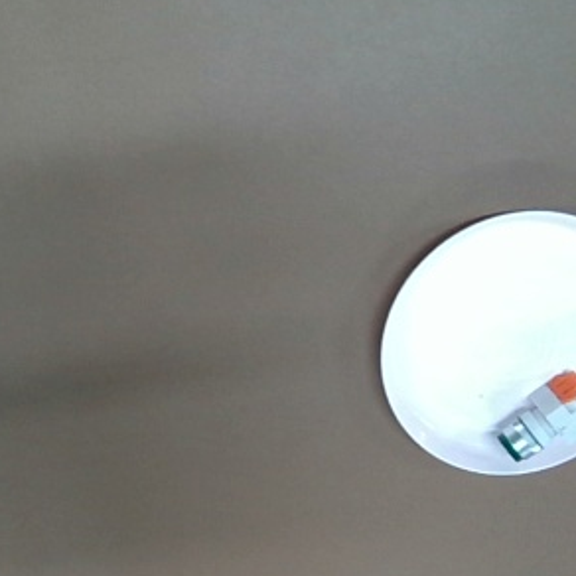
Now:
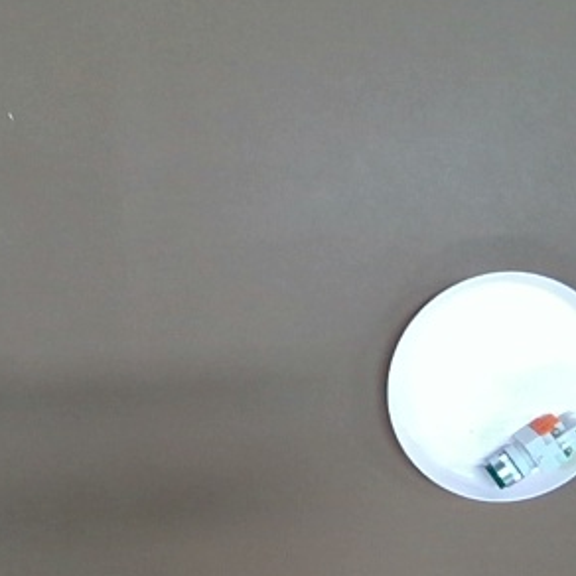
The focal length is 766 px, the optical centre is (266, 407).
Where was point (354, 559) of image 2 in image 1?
[354, 541]
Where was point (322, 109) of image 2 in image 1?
[275, 13]
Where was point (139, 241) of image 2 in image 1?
[60, 207]
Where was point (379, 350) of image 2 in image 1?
[370, 310]
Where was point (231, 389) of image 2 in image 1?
[196, 373]
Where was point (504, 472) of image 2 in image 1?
[519, 444]
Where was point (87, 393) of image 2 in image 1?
[27, 392]
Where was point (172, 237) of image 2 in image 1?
[101, 199]
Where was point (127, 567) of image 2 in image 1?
[102, 571]
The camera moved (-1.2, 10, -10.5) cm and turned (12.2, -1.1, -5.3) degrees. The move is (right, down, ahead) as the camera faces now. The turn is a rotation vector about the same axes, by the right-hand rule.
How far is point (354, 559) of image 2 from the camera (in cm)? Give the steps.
Match in image 1: (354, 541)
Lens distortion: small
Corrected for the turn = (354, 541) rotated by (-12.2, 1.1, 5.3) degrees = (354, 728)
Shift in y = 728 - 559 = 169 px
Pixels from centre = 728 - 407 = 321 px
Depth = (focal length · move down - pixels from centre · move ahead) / shift = (766 · 10 - 321 · (-10.5)) / 169 = (7660 - (-3370.5)) / 169 = 11030.5 / 169 = 65.3 cm
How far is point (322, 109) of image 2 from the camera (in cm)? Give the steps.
Match in image 1: (275, 13)
Lens distortion: small
Corrected for the turn = (275, 13) rotated by (-12.2, 1.1, 5.3) degrees = (315, 204)
Shift in y = 204 - 109 = 95 px
Pixels from centre = 204 - 407 = -203 px
Depth = (focal length · move down - pixels from centre · move ahead) / shift = (766 · 10 - (-203) · (-10.5)) / 95 = (7660 - 2131.5) / 95 = 5528.5 / 95 = 58.2 cm
